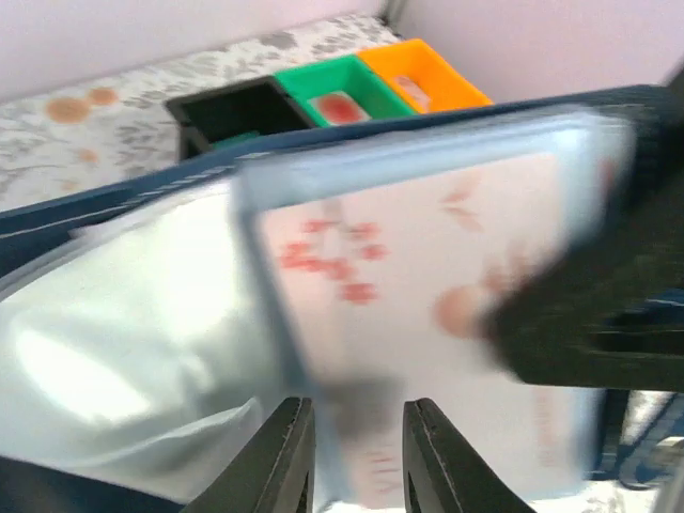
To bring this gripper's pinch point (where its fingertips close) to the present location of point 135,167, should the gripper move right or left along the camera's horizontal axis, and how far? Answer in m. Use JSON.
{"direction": "left", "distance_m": 0.211}

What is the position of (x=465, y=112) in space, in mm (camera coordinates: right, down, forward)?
(22, -26, 83)

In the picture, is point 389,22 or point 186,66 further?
point 389,22

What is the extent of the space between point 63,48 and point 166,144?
135mm

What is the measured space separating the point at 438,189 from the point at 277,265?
34 mm

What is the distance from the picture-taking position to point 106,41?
495 mm

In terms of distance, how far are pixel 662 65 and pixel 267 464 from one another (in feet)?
2.360

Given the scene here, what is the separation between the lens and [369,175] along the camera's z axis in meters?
0.082

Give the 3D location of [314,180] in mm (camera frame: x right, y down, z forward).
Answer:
(-5, -14, 83)

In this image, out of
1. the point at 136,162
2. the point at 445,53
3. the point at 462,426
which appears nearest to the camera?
the point at 462,426

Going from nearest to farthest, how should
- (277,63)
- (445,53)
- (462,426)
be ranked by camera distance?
(462,426), (277,63), (445,53)

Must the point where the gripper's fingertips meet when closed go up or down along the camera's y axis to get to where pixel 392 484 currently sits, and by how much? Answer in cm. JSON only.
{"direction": "down", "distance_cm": 2.0}

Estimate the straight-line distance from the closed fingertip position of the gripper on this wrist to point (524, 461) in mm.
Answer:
45

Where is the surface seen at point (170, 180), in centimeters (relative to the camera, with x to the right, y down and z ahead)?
(-3.4, -1.5, 9.1)

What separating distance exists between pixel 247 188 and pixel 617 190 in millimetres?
67

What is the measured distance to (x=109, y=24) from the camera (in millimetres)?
484

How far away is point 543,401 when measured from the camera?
102 millimetres

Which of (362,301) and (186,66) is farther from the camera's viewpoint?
(186,66)

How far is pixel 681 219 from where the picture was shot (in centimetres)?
7.0

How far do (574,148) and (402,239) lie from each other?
1.31 inches

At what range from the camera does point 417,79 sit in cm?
62.6

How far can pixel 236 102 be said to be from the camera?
46.3cm

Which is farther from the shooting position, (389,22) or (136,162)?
(389,22)

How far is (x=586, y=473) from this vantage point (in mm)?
113

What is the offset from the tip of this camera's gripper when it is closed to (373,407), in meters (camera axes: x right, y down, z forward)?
(0.003, 0.000, 0.009)

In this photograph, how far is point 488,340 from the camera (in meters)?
0.095
